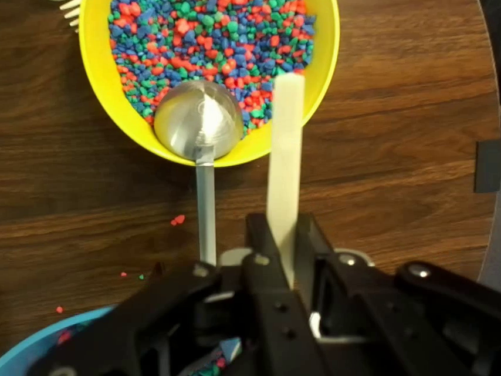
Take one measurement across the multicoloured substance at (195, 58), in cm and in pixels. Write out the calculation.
Physical span ≈ 14.4 cm
Edges: (114, 58), (311, 58)
Apparent span = 311 - 114 = 197 px
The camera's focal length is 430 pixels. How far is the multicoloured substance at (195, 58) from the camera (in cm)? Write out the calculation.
Distance from the camera = focal length × physical span / apparent span = 430 × 14.4 / 197 = 31.4 cm
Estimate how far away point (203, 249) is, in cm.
32.3
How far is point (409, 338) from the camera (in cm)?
8.8
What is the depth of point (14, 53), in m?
0.33
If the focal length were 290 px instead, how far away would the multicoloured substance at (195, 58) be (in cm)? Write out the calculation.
Distance from the camera = focal length × physical span / apparent span = 290 × 14.4 / 197 = 21.2 cm
